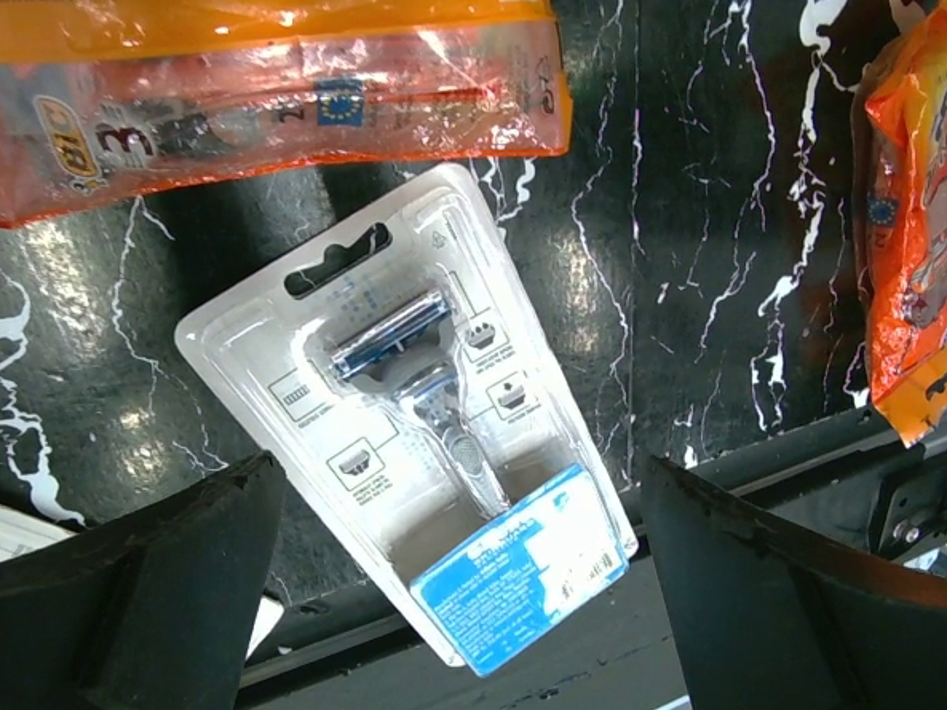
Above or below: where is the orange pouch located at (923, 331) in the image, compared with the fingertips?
Above
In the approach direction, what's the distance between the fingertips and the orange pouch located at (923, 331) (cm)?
11 cm
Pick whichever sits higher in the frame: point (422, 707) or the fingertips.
The fingertips
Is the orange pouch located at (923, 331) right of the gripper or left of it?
Right
